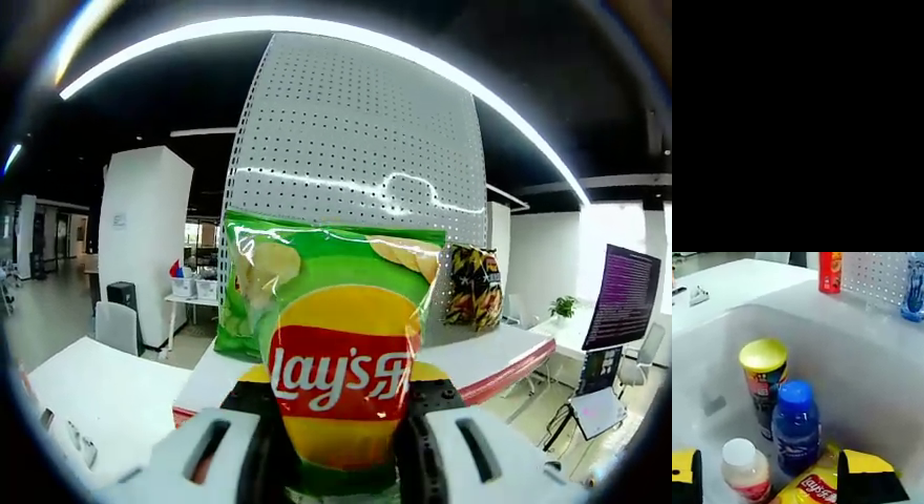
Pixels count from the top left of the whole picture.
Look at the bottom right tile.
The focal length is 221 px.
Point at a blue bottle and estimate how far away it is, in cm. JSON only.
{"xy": [795, 425], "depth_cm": 25.7}
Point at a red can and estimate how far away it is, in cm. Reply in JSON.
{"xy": [830, 255], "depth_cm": 54.7}
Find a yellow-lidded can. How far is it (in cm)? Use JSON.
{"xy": [765, 369], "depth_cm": 29.5}
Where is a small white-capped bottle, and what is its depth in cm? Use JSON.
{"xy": [743, 471], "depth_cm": 21.7}
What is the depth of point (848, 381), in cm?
30.3
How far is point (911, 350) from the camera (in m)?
0.36
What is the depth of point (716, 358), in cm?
40.9
